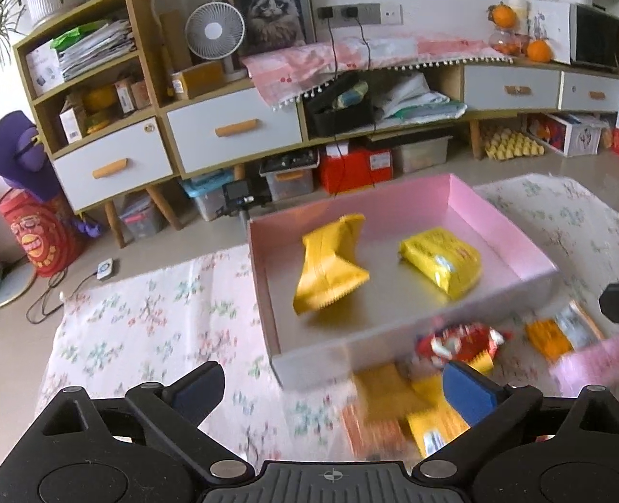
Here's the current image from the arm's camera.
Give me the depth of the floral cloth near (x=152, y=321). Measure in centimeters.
approximately 35.9 cm
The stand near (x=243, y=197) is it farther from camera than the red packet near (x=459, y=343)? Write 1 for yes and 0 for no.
1
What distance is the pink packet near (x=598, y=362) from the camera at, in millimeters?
approximately 195 mm
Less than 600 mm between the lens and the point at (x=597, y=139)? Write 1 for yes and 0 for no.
0
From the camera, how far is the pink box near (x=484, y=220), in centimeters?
approximately 35.9 cm
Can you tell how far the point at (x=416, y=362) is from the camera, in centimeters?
approximately 26.5 cm
